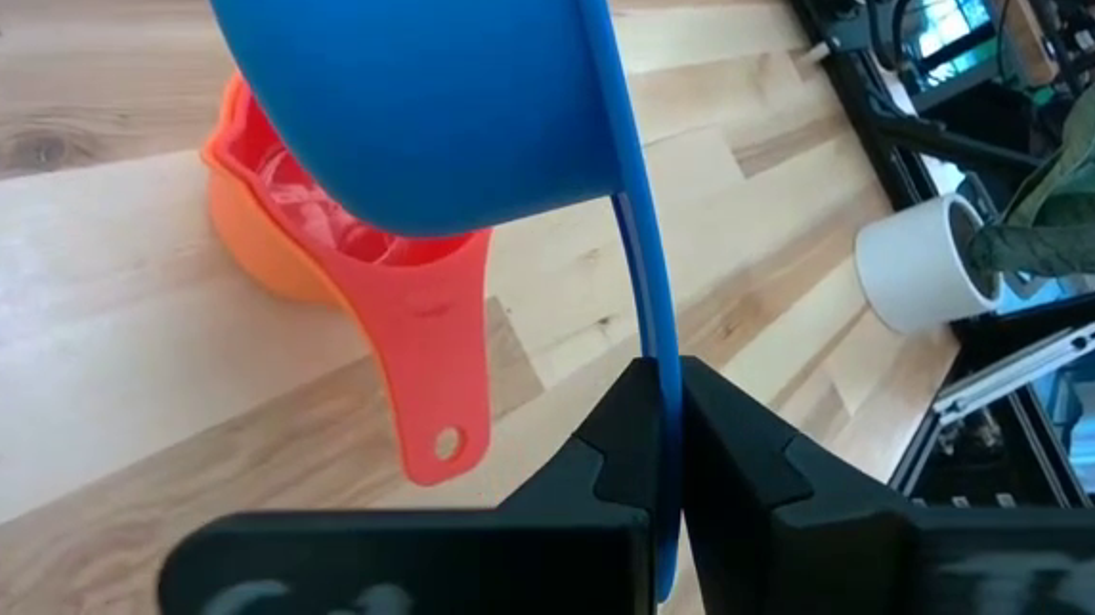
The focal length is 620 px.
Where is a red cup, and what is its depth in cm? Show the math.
Pixel: (419, 329)
Edges: (230, 78), (490, 406)
Size in the image = sqrt((490 - 230)**2 + (406 - 78)**2) = 419 px
Real size ~ 11.6 cm
Distance from the camera = focal length * real size / size in the image = 620 * 11.6 / 419 = 17.2 cm
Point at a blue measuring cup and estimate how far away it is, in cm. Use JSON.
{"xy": [430, 62], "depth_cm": 7.8}
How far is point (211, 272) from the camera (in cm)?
20.2
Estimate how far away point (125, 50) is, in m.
0.206
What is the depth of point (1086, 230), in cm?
40.7
